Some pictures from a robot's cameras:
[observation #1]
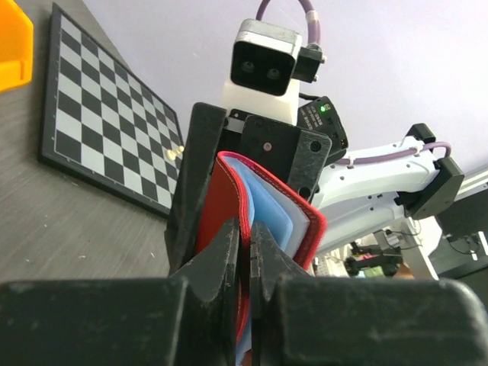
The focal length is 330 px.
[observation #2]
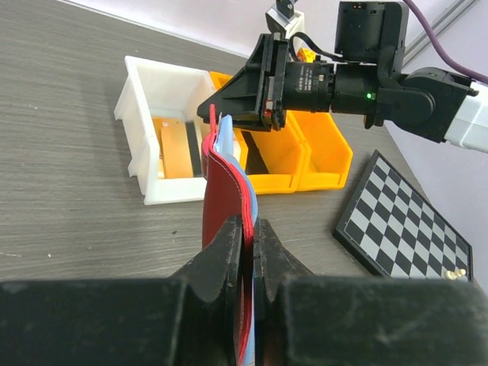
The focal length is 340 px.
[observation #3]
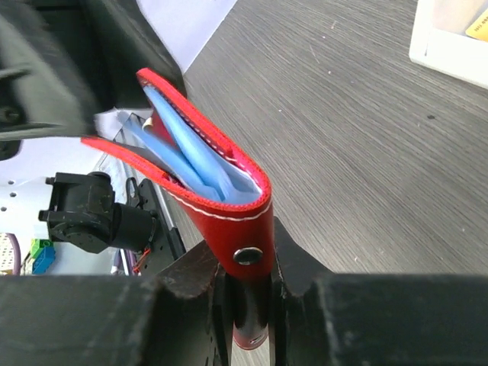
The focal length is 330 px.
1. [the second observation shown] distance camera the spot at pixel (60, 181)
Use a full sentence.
From where the picture was taken, the spot at pixel (60, 181) is about 37.4 cm away.
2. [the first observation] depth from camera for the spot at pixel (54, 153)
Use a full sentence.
By my estimate, the spot at pixel (54, 153) is 37.1 cm from the camera.
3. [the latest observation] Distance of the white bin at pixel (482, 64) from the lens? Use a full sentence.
The white bin at pixel (482, 64) lies at roughly 22.1 cm from the camera.
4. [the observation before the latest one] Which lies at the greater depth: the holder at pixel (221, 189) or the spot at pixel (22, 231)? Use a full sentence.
Of the two, the holder at pixel (221, 189) and the spot at pixel (22, 231), the farther is the spot at pixel (22, 231).
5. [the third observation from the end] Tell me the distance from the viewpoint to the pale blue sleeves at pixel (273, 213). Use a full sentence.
The pale blue sleeves at pixel (273, 213) sit 14.4 cm from the camera.
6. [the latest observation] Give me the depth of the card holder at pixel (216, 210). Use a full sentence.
The card holder at pixel (216, 210) lies at roughly 6.5 cm from the camera.
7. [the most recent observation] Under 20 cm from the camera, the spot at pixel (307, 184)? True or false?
false
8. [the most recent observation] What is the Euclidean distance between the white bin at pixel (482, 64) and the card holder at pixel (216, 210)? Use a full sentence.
The segment joining the white bin at pixel (482, 64) and the card holder at pixel (216, 210) has a length of 24.9 cm.
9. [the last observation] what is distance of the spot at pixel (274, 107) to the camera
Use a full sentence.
The spot at pixel (274, 107) is at a depth of 41.1 cm.
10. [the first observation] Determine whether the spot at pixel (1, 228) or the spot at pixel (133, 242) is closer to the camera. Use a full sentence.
Looking at the spot at pixel (1, 228) and the spot at pixel (133, 242), what sits nearer the lens is the spot at pixel (1, 228).
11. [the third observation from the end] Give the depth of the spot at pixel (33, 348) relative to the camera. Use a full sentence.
The picture puts the spot at pixel (33, 348) at a depth of 3.0 cm.
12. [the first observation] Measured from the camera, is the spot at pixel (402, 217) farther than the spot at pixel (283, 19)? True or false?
false
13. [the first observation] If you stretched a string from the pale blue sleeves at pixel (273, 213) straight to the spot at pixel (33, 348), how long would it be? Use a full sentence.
Measured point to point, the pale blue sleeves at pixel (273, 213) and the spot at pixel (33, 348) are 11.9 cm apart.
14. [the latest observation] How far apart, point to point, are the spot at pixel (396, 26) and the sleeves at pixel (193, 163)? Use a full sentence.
Between the spot at pixel (396, 26) and the sleeves at pixel (193, 163), the distance is 33.5 cm.
